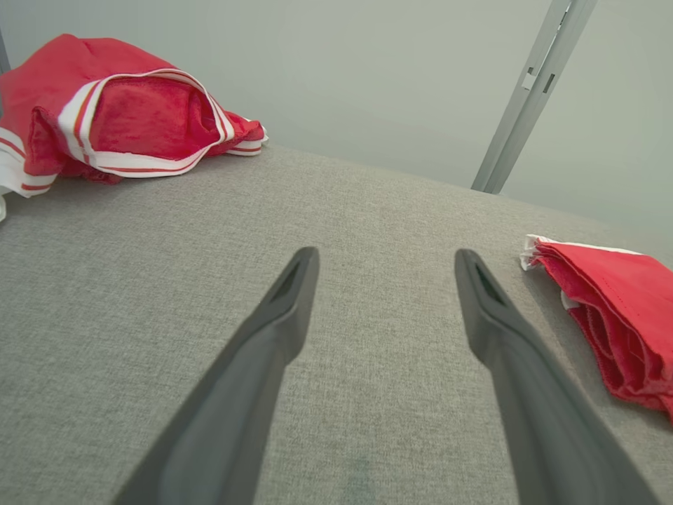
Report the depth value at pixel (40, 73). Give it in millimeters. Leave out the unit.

252

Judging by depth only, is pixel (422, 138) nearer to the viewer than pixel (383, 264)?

no

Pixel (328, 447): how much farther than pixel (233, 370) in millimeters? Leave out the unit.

94

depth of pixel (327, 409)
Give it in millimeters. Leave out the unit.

175

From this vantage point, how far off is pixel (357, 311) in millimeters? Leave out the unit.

223

